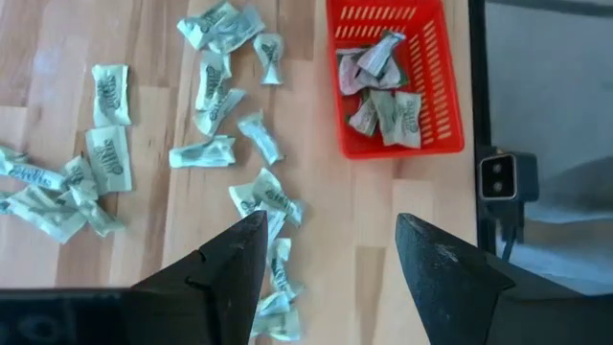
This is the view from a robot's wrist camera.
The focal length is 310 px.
[request] Please say whether the packet at pixel (111, 109) lies to the right of the robot's hand.
[reply] nope
[request] Relative to the gripper's current aim, how far over and up or down is the red basket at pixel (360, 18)? Tell me briefly.
[reply] Just 1.6in to the right and 3.8in up.
[request] In the wrist cam view, is the packet at pixel (111, 109) up or down from where the gripper points, and by how much? Tell me briefly.
[reply] Approximately 0.6in up.
[request] Determine if the end effector, advanced 5.7in along its pointing direction, would still be short of the packet at pixel (111, 109).
[reply] yep
